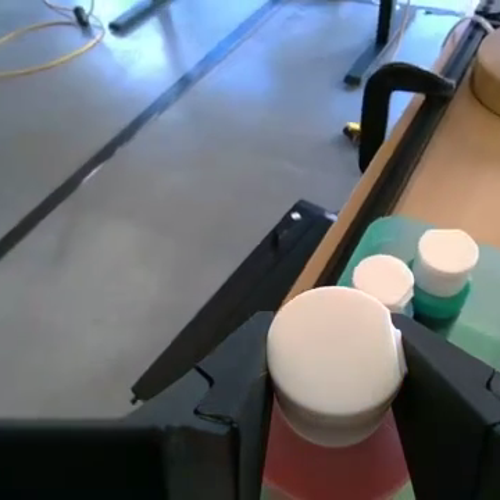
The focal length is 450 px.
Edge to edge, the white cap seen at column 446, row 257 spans 25 mm.
